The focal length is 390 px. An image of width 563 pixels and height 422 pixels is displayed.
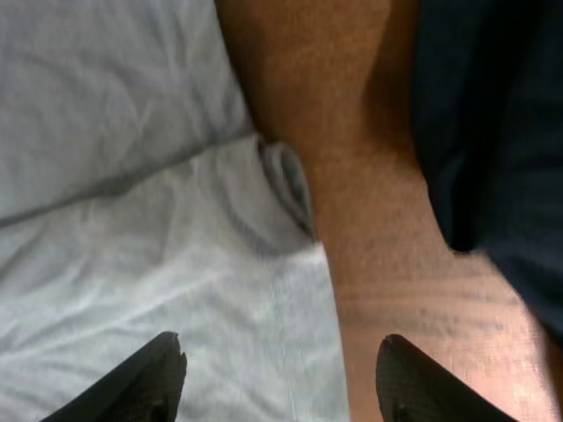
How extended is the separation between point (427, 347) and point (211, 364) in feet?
0.277

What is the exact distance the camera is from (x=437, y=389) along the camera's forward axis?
0.213 feet

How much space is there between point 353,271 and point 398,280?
0.053ft

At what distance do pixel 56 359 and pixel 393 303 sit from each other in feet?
0.477

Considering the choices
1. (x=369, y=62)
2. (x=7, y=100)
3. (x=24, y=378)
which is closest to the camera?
(x=369, y=62)

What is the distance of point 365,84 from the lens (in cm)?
12.6

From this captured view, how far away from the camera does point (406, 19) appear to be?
120 millimetres

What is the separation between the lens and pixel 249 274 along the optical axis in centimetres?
14.6

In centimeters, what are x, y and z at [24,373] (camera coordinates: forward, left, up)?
(17.2, 11.6, -7.4)

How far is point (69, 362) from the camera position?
0.549 ft

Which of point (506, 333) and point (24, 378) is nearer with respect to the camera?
point (506, 333)

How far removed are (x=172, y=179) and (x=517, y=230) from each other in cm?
11.0

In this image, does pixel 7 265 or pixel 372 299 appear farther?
pixel 7 265

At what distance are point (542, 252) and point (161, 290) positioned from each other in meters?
0.128

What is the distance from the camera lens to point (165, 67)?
0.134 metres

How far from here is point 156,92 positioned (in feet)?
0.449

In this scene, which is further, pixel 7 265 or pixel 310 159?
pixel 7 265

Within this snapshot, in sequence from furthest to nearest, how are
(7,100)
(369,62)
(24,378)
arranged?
(24,378), (7,100), (369,62)

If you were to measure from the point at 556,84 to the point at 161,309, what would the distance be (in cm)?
14.8

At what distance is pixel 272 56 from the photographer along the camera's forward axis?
5.06 inches

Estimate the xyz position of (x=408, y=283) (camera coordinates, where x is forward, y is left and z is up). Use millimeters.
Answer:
(138, -45, -26)

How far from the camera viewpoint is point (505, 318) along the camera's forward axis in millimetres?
136

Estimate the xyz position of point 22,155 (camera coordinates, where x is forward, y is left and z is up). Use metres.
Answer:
(0.150, 0.102, 0.022)
